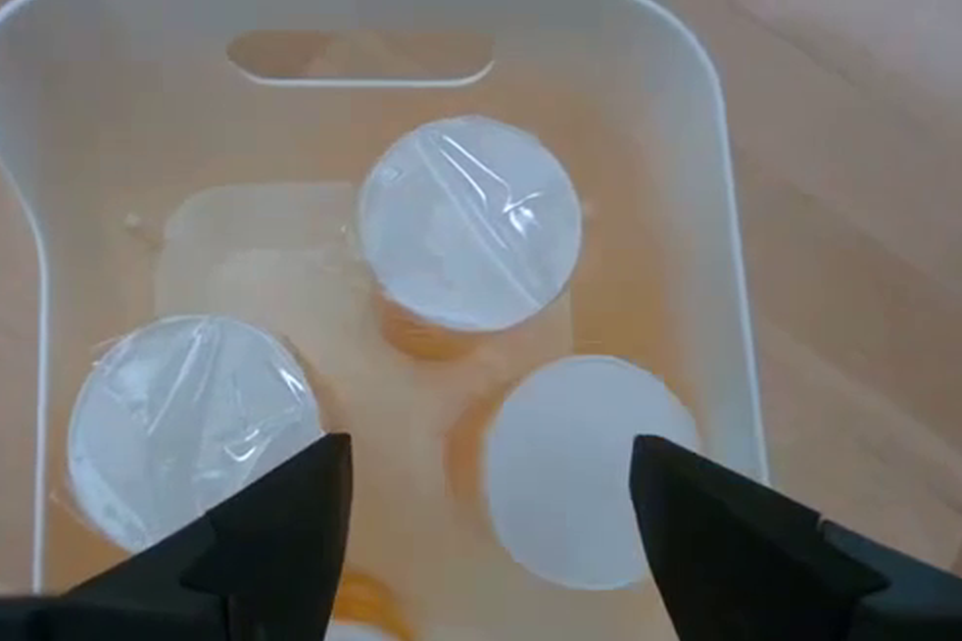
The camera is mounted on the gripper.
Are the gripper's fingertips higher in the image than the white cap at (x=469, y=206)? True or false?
false
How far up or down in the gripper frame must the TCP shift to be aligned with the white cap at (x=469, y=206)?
38 mm up
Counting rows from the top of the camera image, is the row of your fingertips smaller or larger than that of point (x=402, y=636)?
smaller
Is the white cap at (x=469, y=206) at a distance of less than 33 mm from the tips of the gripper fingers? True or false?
false
